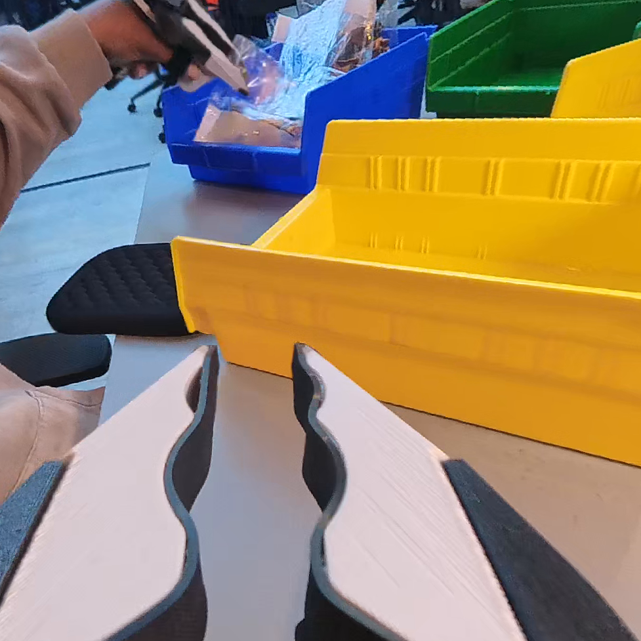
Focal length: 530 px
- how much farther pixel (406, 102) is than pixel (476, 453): 45 cm
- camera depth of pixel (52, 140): 55 cm
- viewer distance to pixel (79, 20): 56 cm
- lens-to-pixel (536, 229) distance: 43 cm
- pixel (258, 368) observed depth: 36 cm
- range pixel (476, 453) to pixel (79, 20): 56 cm
